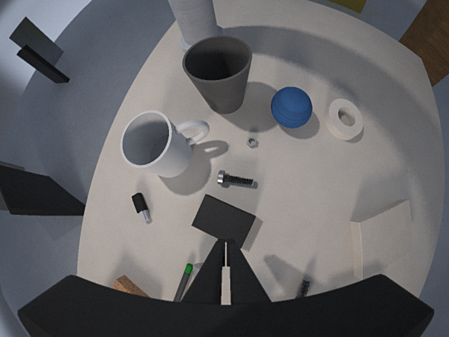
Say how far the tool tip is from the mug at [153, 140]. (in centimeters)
18.8 cm
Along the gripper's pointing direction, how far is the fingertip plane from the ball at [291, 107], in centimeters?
6.3 cm
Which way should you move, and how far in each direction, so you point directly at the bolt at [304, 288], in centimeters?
Right by 10.5 cm, down by 10.2 cm
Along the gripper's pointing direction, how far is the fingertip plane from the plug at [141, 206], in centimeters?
10.1 cm
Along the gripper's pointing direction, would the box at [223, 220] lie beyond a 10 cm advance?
No
